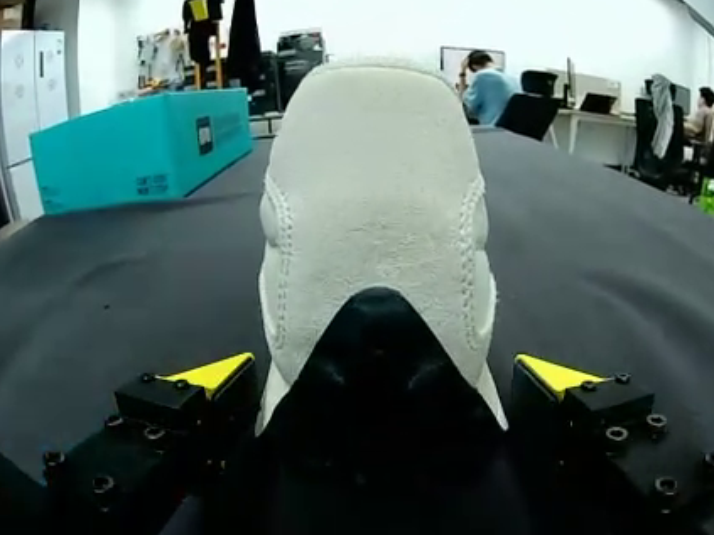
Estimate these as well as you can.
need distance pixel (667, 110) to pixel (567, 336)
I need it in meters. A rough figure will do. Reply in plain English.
distance from pixel (667, 110) to pixel (567, 336) is roughly 2.71m
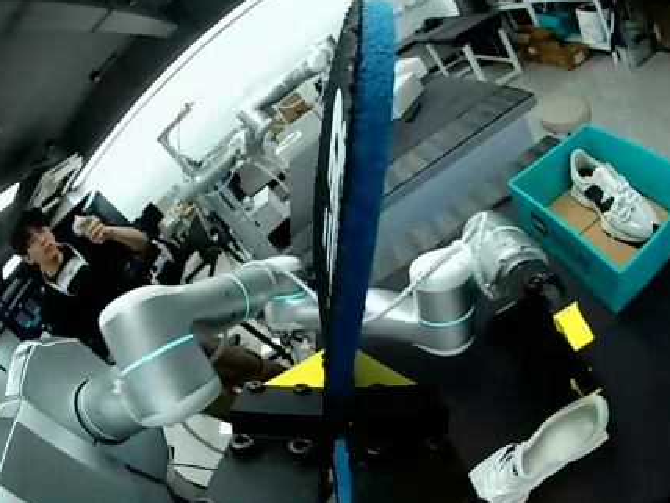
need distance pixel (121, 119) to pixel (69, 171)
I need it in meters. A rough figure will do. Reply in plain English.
distance from pixel (121, 119) to pixel (69, 171) is roughly 1.11m
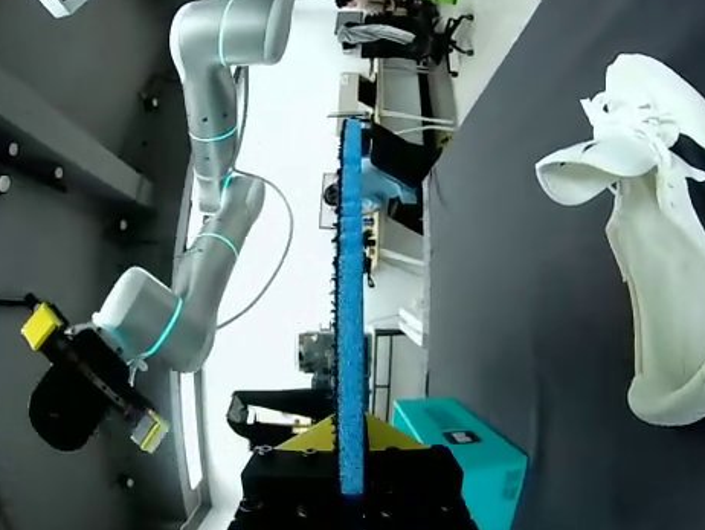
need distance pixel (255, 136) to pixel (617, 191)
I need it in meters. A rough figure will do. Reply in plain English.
distance from pixel (255, 136) to pixel (617, 191) is roughly 3.76m
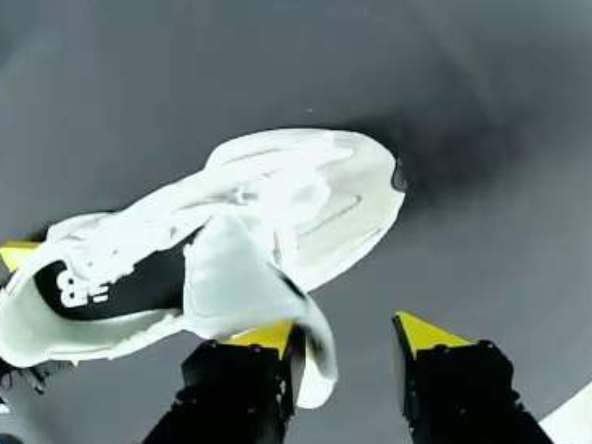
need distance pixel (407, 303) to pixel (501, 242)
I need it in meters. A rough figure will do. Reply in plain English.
distance from pixel (407, 303) to pixel (501, 242) is roughly 0.10m
